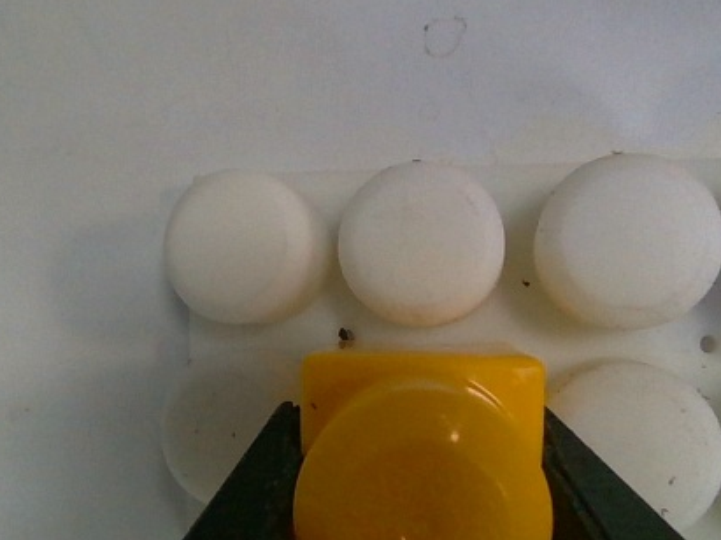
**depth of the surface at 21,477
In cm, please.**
I'd estimate 14.4 cm.

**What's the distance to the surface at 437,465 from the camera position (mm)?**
About 71 mm from the camera.

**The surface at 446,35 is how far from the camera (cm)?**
Estimated at 13.1 cm.

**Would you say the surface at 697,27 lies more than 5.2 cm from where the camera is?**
yes

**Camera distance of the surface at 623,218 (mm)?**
It's roughly 97 mm from the lens.

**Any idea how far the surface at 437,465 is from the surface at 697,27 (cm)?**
The distance is about 9.6 cm.

